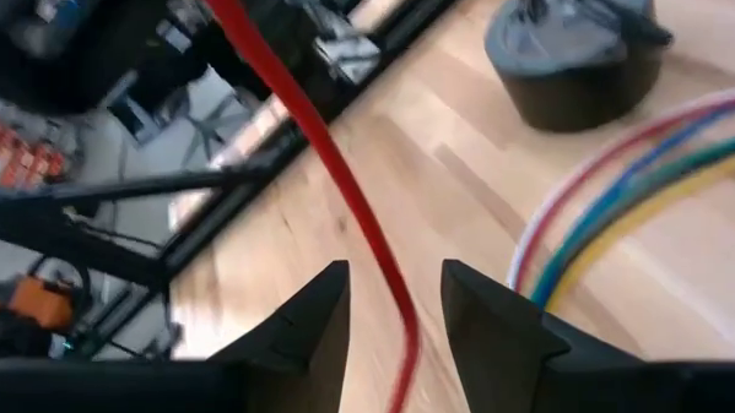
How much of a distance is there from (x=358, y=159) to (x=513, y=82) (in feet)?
0.665

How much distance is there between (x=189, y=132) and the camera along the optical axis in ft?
8.757

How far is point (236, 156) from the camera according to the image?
62.9cm

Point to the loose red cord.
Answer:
(325, 148)

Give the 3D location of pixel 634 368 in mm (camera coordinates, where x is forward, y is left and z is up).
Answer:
(44, -29, -18)

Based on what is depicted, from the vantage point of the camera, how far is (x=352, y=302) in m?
0.363

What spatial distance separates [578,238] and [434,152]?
0.524 feet

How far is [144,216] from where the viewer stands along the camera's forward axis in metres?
2.756

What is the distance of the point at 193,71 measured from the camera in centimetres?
203.1

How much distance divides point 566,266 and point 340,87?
1.123 ft

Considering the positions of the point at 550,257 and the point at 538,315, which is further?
the point at 550,257

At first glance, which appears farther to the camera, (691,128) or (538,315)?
(691,128)

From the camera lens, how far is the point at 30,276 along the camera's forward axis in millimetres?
2546

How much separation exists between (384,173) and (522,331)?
0.353 meters

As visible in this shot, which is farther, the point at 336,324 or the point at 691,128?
the point at 691,128

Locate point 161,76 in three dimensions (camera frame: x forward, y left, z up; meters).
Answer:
(1.994, 1.051, 0.663)

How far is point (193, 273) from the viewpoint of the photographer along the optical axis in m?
0.558

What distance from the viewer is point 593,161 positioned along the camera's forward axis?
288mm
